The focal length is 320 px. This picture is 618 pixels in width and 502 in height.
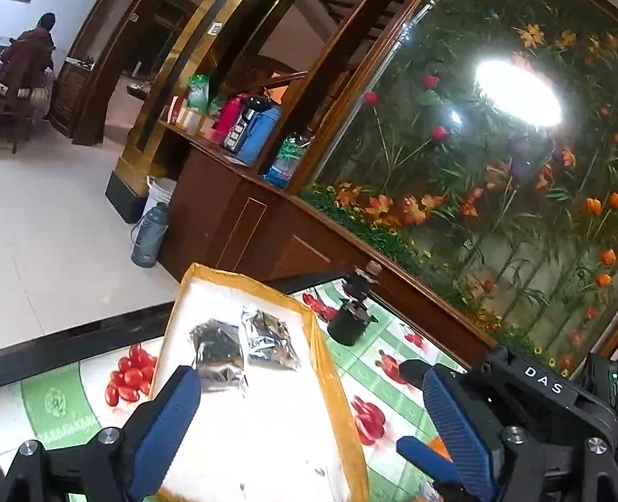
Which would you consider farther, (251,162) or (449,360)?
(251,162)

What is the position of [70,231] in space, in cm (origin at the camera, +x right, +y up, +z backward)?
(-143.8, 15.5, -152.3)

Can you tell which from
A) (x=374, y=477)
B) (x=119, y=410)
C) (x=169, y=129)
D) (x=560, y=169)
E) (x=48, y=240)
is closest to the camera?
(x=119, y=410)

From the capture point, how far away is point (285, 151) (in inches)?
62.45

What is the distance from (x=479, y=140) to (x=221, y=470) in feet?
5.001

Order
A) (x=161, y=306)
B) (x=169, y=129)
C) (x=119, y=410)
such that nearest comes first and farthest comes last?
(x=119, y=410) < (x=161, y=306) < (x=169, y=129)

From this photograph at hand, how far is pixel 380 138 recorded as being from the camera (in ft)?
4.808

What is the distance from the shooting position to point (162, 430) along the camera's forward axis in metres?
0.073

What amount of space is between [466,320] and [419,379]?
1.298m

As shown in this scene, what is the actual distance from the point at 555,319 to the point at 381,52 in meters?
1.576

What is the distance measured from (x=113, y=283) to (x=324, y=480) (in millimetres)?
1548

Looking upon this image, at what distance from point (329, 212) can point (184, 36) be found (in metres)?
1.687

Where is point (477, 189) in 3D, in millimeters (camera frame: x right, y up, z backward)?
(759, 295, -1282)

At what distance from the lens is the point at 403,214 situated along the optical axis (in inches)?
55.76

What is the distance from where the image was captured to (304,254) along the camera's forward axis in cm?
156.1

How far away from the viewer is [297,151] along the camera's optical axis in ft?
5.130

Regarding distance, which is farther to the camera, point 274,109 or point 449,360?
point 274,109

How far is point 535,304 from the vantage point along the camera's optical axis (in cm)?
122.3

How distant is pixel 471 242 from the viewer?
1331mm

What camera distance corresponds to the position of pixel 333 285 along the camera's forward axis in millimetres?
731

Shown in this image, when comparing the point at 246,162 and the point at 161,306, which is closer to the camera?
the point at 161,306

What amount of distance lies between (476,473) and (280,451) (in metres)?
0.252

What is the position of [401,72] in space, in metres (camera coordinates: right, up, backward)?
(0.461, 0.917, -1.379)
